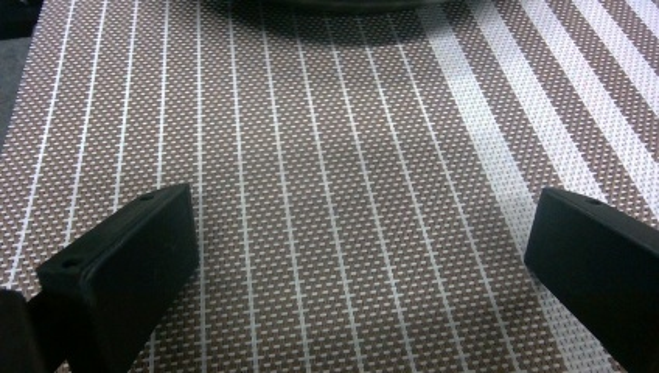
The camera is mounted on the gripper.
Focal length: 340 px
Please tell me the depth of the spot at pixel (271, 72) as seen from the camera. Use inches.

Close to 4.9 inches.

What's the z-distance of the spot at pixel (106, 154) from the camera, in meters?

0.108 meters, roughly.

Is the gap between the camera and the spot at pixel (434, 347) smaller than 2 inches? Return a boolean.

False

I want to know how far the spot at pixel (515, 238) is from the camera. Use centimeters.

9.7 centimeters or so.

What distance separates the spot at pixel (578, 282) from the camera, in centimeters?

Roughly 7.0 centimeters from the viewpoint.

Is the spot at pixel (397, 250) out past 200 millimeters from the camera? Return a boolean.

False

